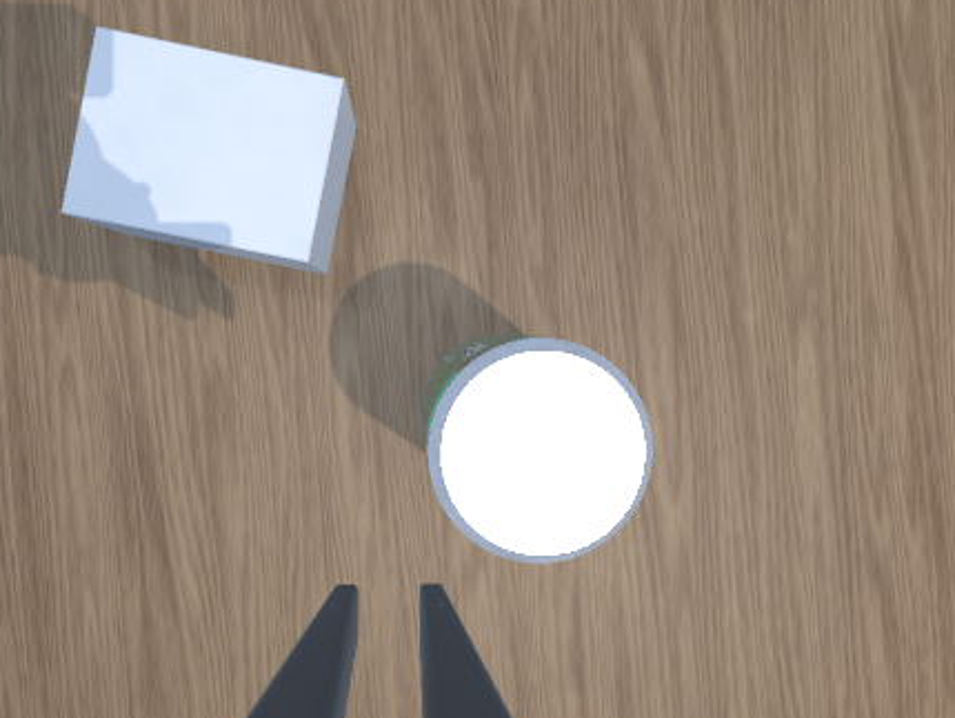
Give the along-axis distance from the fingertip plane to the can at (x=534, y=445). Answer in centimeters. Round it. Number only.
9
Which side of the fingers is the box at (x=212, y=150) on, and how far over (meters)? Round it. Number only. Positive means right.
-0.07
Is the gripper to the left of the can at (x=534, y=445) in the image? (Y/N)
Y
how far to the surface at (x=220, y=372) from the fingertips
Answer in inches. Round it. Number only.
9
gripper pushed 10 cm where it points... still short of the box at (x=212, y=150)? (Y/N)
Y
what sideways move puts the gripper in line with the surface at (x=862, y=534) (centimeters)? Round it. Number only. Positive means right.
23
